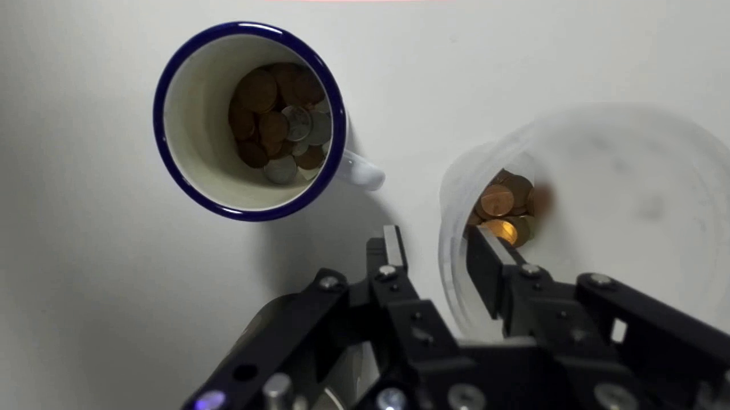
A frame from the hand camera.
Depth to point column 607, row 200, please. I need it in inches. Round it.
11
Depth to point column 189, row 328, please. I need it in inches. Round it.
12
Depth to point column 474, row 123, please. I need it in inches. Round it.
11
Depth to point column 619, row 147, please. I need it in inches. Round it.
10
